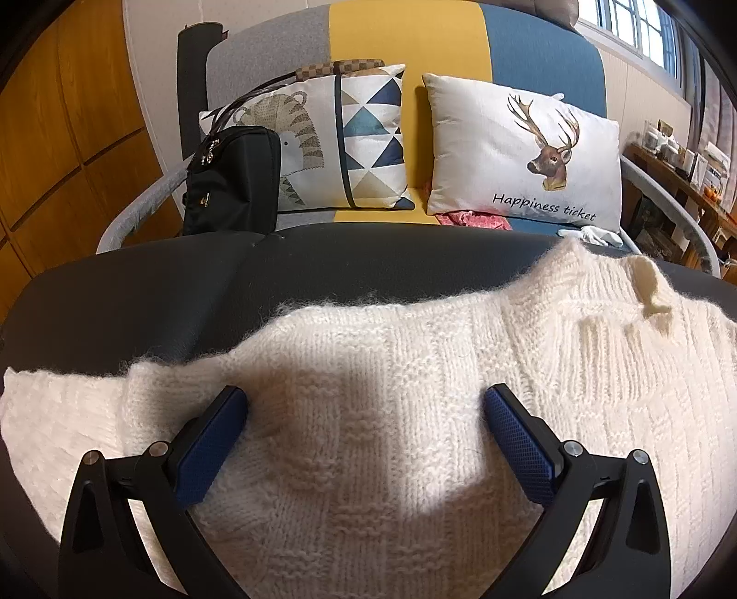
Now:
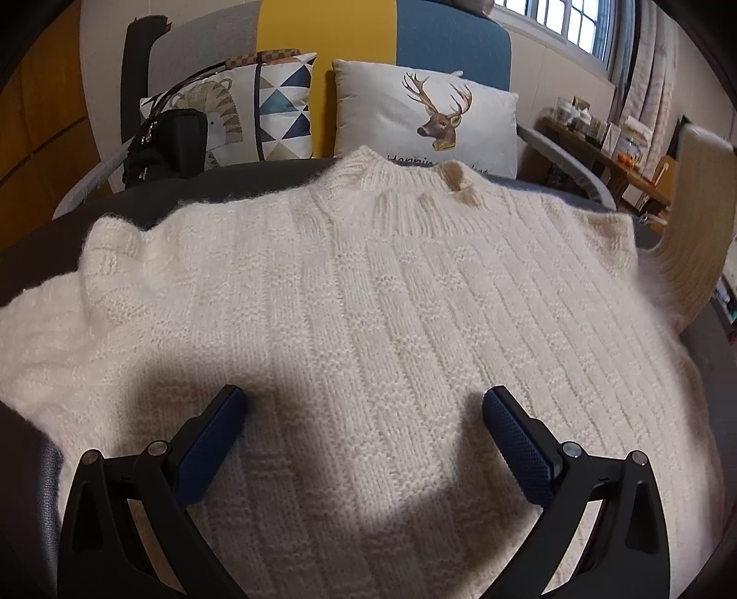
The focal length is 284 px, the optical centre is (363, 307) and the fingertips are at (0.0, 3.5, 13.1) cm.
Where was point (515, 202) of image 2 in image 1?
[690, 320]
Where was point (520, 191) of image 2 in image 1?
[693, 301]
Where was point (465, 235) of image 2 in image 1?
[661, 393]
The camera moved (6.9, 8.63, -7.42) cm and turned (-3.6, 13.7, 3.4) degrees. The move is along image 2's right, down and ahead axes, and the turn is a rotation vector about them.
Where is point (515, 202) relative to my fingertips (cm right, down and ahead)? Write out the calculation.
Same point in image 1: (690, 320)
Lens distortion: too large to triangulate
Depth by eye ≈ 22.4 cm
Right of the camera ≈ 14.2 cm
Down from the camera ≈ -9.8 cm
From the fingertips = (right, down, depth) - fingertips = (14.2, -9.8, 22.4) - (0.0, 3.5, 13.1) = (14.2, -13.3, 9.3) cm
Between the fingers? no
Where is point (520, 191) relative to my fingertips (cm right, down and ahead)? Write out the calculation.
Same point in image 1: (693, 301)
Lens distortion: too large to triangulate
Depth by eye ≈ 23.4 cm
Right of the camera ≈ 15.7 cm
Down from the camera ≈ -11.5 cm
From the fingertips = (right, down, depth) - fingertips = (15.7, -11.5, 23.4) - (0.0, 3.5, 13.1) = (15.7, -15.0, 10.3) cm
Between the fingers? no
